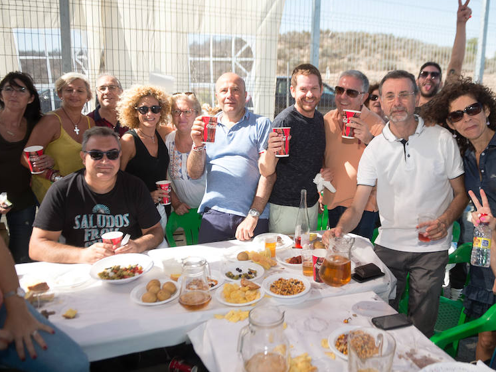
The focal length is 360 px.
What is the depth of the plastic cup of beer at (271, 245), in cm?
248.0
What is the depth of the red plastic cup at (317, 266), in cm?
226.6
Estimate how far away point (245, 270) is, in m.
2.256
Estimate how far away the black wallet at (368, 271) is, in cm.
223.8
